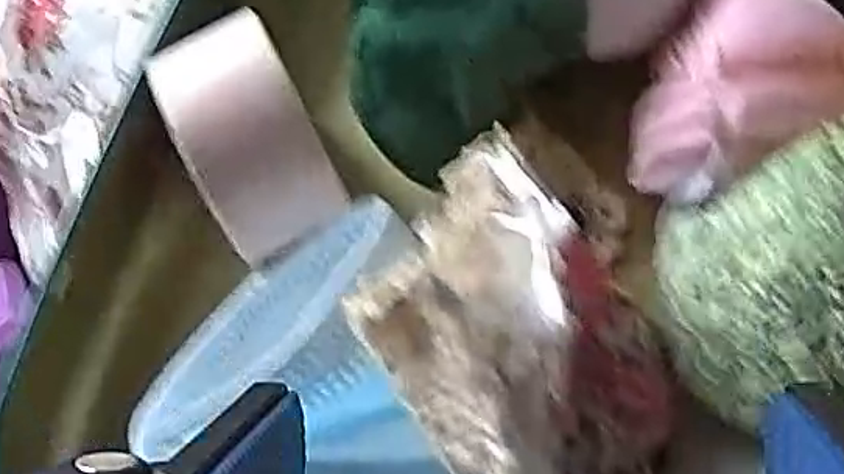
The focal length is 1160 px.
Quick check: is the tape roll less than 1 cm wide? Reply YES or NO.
NO
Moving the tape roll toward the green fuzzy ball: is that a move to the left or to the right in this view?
right
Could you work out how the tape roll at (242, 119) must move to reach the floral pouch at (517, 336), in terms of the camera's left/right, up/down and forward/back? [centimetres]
right by 5 cm, down by 3 cm and back by 5 cm
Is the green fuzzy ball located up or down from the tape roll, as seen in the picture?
down
